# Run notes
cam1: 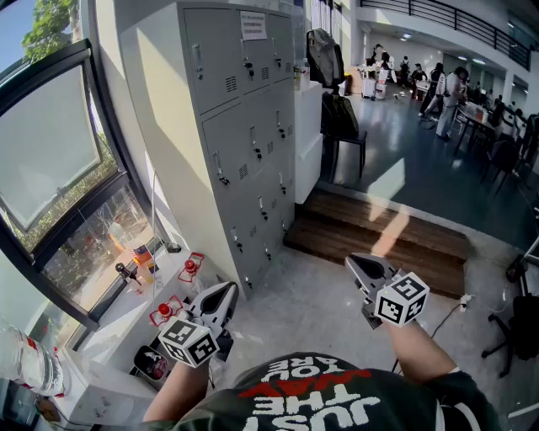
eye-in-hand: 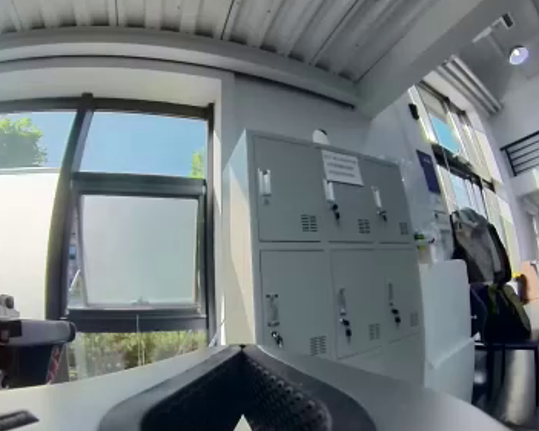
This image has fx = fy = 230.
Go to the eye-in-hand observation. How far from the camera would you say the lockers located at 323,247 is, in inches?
34.2 in.
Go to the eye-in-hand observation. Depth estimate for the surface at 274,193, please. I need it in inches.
33.5 in.
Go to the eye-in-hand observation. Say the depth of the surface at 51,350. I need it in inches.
7.2 in.
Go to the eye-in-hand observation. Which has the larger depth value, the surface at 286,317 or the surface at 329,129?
The surface at 329,129.
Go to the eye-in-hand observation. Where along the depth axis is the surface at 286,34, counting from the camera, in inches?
57.8 in.
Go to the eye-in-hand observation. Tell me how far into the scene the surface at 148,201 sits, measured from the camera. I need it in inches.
54.4 in.
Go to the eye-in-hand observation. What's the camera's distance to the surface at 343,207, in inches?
38.2 in.
